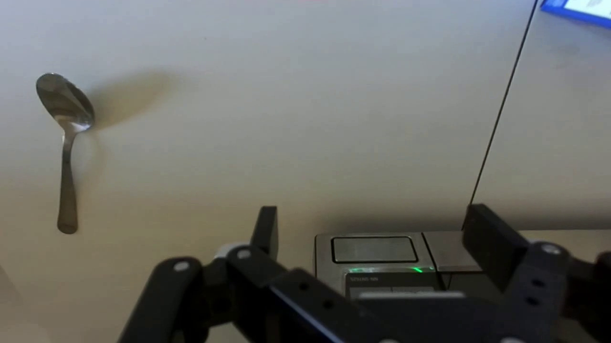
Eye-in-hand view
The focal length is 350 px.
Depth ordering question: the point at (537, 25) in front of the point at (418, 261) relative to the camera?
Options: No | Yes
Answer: Yes
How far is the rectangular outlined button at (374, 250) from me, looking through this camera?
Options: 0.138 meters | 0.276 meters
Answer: 0.276 meters
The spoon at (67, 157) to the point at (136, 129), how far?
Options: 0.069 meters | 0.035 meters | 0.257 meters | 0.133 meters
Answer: 0.069 meters
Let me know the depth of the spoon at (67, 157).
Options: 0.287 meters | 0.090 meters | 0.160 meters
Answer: 0.287 meters
